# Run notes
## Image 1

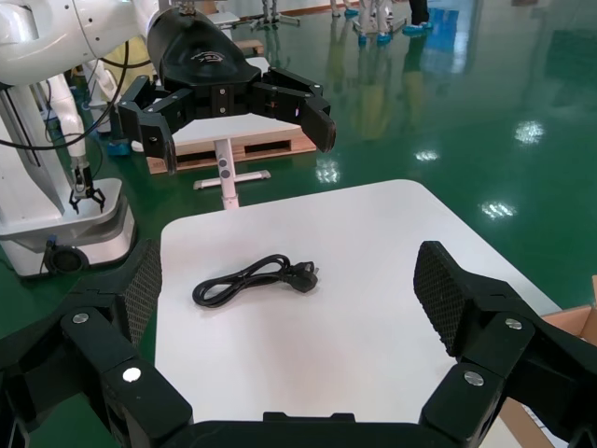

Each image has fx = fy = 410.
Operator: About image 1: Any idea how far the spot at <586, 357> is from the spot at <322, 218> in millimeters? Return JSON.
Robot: {"value_mm": 725}
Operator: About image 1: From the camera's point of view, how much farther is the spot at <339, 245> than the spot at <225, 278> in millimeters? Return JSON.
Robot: {"value_mm": 102}
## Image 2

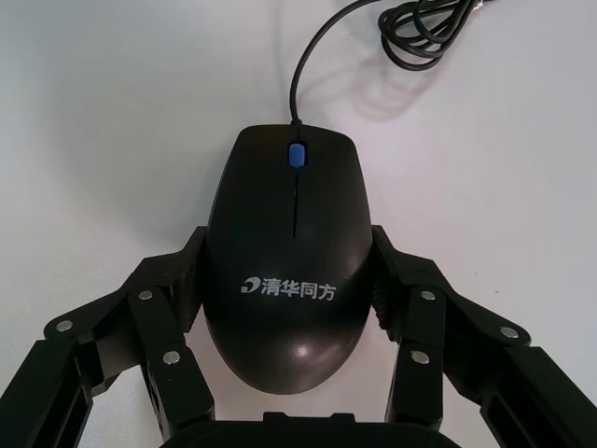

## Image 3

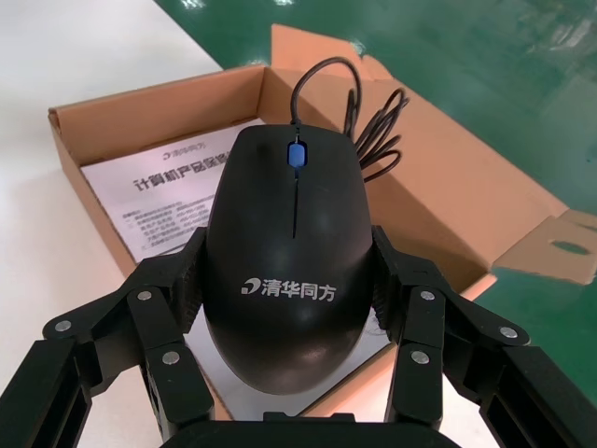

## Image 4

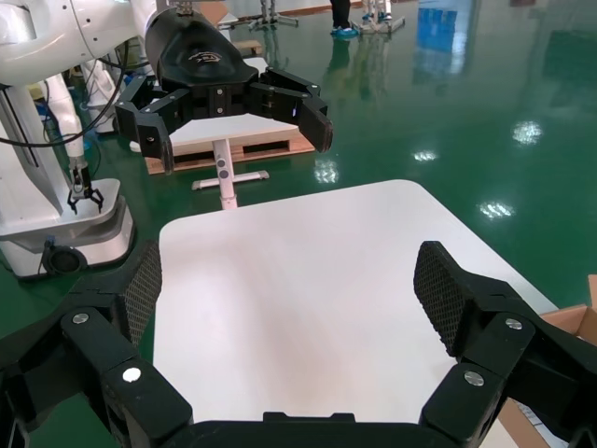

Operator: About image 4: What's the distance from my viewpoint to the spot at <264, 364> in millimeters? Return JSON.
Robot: {"value_mm": 529}
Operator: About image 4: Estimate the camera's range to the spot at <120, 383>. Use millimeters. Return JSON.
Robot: {"value_mm": 75}
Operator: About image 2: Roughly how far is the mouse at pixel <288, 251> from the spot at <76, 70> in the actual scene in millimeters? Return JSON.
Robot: {"value_mm": 146}
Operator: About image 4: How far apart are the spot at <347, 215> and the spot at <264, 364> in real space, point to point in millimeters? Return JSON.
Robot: {"value_mm": 391}
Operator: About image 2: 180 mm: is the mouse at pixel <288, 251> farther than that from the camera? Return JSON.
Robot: {"value": false}
